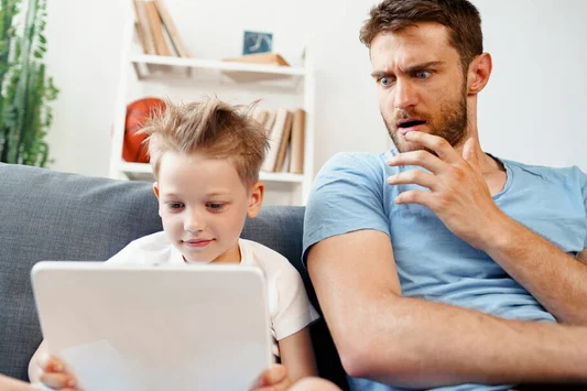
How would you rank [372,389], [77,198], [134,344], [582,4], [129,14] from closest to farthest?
1. [134,344]
2. [372,389]
3. [77,198]
4. [129,14]
5. [582,4]

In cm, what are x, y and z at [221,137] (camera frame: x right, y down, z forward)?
(-12, -10, 106)

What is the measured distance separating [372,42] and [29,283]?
2.79ft

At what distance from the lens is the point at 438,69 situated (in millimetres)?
1323

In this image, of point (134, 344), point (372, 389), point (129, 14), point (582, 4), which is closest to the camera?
point (134, 344)

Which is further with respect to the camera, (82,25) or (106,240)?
(82,25)

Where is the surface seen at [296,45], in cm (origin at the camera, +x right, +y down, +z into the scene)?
(2, -75, 311)

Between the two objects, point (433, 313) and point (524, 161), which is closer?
point (433, 313)

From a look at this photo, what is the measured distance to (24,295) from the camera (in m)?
1.11

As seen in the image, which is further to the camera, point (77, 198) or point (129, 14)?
point (129, 14)

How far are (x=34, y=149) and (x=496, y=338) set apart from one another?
2287 millimetres

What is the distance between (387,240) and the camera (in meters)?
1.07

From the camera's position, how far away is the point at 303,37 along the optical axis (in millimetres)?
3126

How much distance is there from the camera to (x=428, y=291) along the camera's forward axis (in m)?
1.08

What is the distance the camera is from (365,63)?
3155mm

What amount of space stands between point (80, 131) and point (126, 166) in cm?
49

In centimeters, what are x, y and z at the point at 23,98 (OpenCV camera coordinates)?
(-113, -41, 262)

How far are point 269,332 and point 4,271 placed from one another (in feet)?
1.94

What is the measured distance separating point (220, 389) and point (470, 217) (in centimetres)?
49

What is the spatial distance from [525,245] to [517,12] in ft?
8.62

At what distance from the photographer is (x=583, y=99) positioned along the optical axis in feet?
10.9

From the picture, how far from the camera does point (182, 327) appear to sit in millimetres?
765

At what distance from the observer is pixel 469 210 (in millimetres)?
1030
